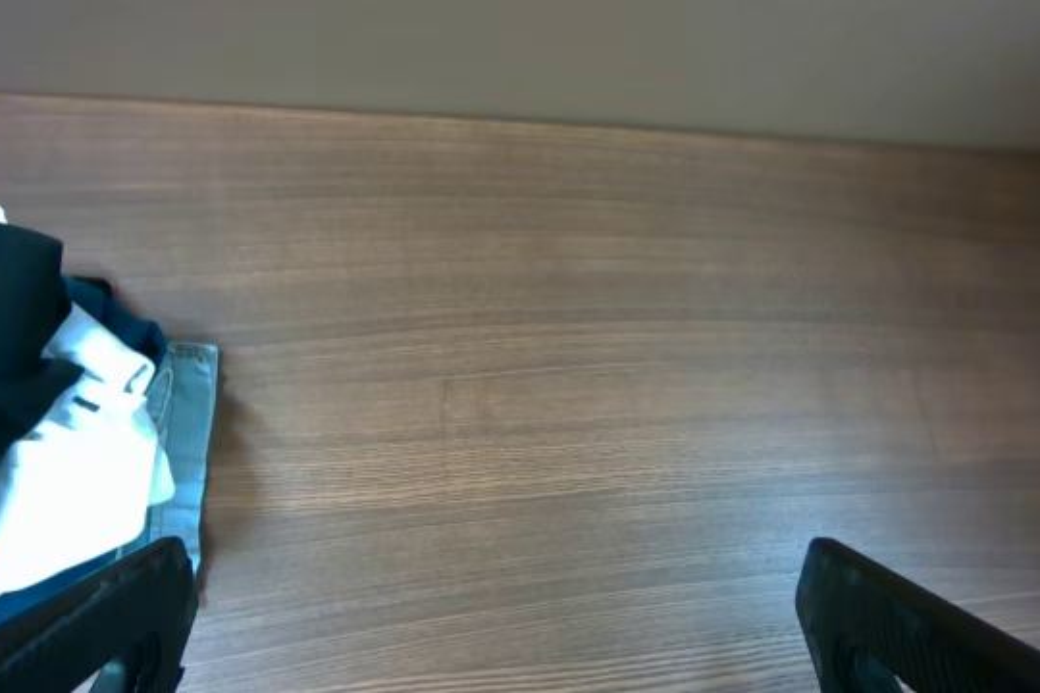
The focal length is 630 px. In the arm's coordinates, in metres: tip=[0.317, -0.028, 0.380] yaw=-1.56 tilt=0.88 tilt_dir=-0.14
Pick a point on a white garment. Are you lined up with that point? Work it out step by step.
White garment: pixel (79, 453)
Spot straight below the gripper: (396, 609)
Offset right in the image ≈ -0.183 m
Offset up in the image ≈ 0.074 m
Image right, in the arm's axes = (cos(yaw), sin(yaw)) = (cos(-1.56), sin(-1.56)) = (0.011, -1.000)
Image up, in the arm's axes = (-sin(yaw), cos(yaw)) = (1.000, 0.011)
Move = offset right × image right + offset up × image up = -0.183 × (0.011, -1.000) + 0.074 × (1.000, 0.011) = (0.072, 0.184) m
New position = tip + move = (0.317, -0.028) + (0.072, 0.184) = (0.389, 0.156) m
Length of the move = √(0.072² + 0.184²) = 0.198 m
Lined up (within 0.02 m)? 0.198 ≥ 0.02, so no
